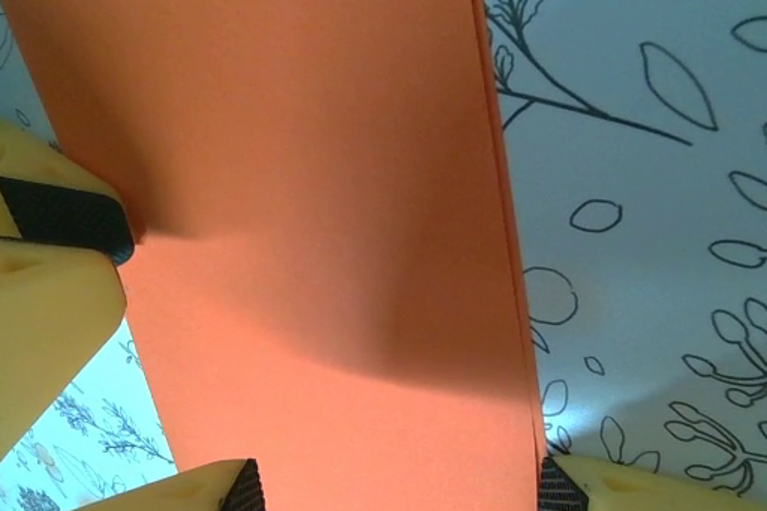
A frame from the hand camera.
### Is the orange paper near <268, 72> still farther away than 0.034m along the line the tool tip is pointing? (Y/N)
N.

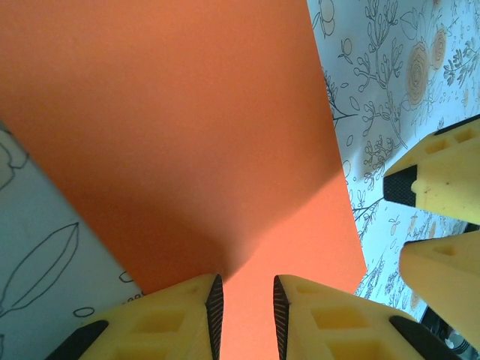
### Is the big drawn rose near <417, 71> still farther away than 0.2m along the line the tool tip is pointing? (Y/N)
N.

